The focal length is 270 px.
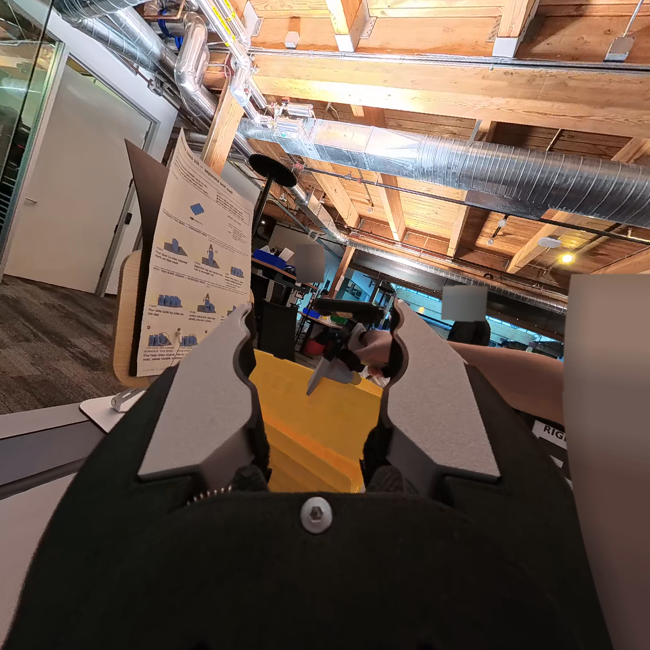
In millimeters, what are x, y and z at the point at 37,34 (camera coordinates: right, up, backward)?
(-1791, 1810, -1697)

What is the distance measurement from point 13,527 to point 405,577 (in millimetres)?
493

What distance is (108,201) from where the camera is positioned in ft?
11.299

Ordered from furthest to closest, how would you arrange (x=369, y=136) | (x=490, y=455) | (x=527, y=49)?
(x=369, y=136) → (x=527, y=49) → (x=490, y=455)

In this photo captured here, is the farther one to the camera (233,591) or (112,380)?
(112,380)

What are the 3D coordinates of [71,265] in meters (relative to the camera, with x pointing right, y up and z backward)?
(-3.176, 0.741, -3.422)

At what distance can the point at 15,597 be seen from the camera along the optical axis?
26.0 centimetres

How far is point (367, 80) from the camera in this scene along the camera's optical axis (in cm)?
229.8

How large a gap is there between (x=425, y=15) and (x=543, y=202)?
176.1cm

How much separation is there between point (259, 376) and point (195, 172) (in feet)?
1.412

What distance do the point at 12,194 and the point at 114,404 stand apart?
3.797m

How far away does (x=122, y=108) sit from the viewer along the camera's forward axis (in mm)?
3210

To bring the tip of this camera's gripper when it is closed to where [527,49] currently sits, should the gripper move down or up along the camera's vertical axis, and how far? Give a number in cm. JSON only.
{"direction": "up", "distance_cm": 191.5}

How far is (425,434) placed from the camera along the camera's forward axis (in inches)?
2.68

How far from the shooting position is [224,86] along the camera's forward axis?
2.848 meters

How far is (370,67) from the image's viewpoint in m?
2.294

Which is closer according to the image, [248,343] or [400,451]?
[400,451]

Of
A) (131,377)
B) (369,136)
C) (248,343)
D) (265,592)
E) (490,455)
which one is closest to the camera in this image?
(265,592)

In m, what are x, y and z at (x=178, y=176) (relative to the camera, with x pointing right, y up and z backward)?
(-0.272, 0.276, -0.507)

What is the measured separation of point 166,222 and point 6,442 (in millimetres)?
413

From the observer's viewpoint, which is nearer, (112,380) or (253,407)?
(253,407)

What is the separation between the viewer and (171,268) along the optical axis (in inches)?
19.72

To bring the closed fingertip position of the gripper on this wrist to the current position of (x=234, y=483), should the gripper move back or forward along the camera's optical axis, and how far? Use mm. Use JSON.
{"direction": "back", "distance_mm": 94}

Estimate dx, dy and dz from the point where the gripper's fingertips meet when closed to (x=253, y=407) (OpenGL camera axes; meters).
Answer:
(-0.019, -0.037, 0.077)

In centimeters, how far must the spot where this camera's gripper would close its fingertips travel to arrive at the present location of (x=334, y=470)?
34.6

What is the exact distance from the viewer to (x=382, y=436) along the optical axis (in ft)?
0.247

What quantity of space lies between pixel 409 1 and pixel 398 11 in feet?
0.351
